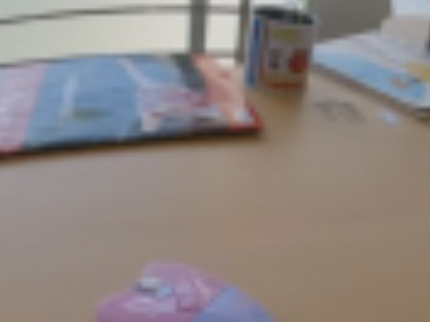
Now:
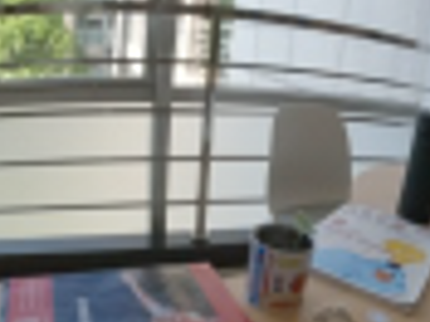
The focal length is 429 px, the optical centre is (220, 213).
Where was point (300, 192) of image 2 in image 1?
hidden
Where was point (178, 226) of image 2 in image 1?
hidden
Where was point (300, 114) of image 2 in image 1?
out of view
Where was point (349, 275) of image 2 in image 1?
[361, 76]
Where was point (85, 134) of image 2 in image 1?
out of view
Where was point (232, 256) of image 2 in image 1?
hidden
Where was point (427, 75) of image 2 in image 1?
out of view
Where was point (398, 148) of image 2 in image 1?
out of view
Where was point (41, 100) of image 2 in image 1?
out of view
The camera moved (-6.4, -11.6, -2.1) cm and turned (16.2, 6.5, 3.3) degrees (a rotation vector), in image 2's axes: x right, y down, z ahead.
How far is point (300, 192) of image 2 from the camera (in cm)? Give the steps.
In image 1: hidden, so can't triangulate
Estimated depth ≈ 149.3 cm
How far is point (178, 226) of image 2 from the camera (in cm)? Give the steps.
In image 1: hidden, so can't triangulate
Estimated depth ≈ 200.6 cm
